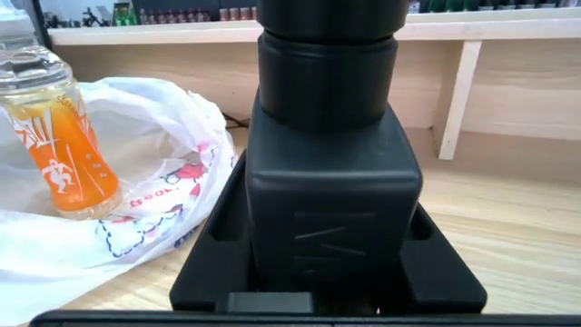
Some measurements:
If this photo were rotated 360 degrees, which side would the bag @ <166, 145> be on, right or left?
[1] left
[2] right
1
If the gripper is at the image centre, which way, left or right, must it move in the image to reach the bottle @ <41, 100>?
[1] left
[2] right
1
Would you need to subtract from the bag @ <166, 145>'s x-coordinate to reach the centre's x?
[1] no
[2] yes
1
